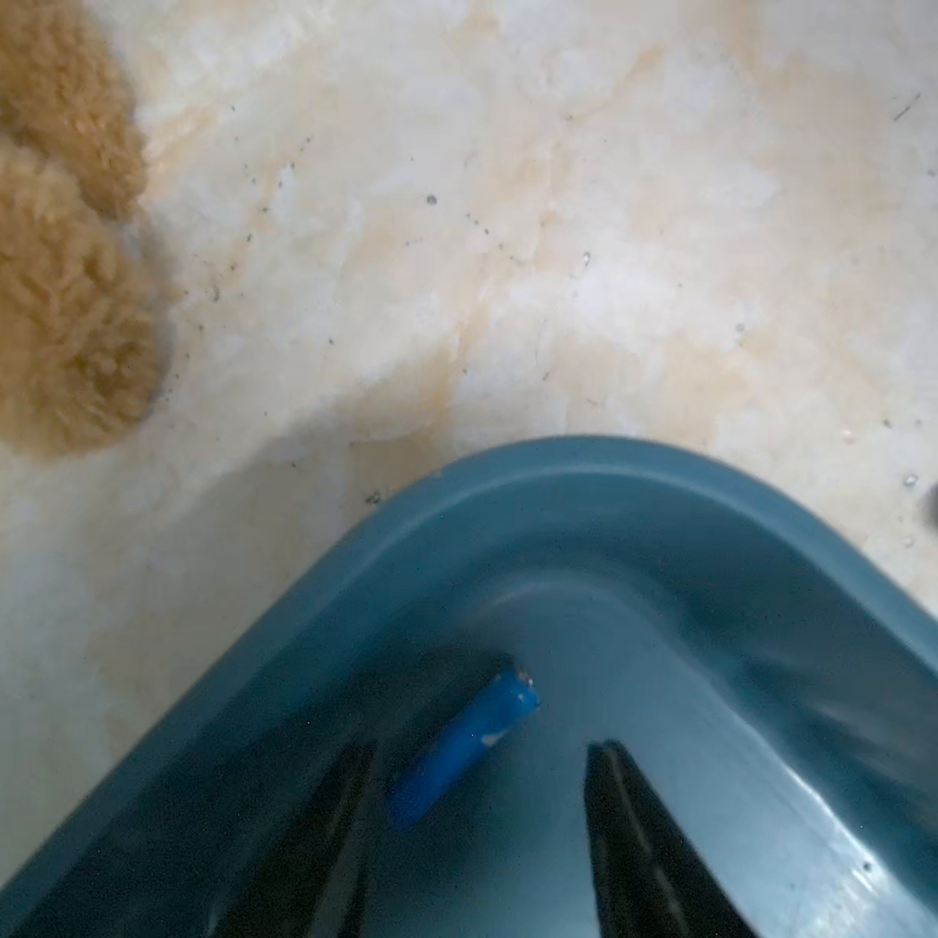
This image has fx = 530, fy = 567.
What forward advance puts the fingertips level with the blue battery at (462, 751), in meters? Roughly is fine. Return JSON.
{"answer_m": 0.02}
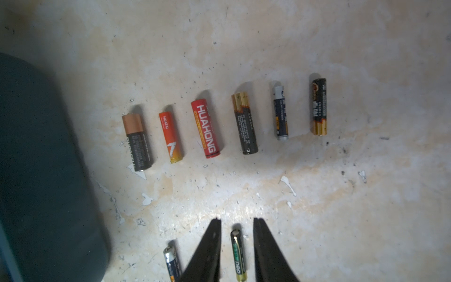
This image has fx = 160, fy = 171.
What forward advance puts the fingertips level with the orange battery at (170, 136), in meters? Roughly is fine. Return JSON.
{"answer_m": 0.06}
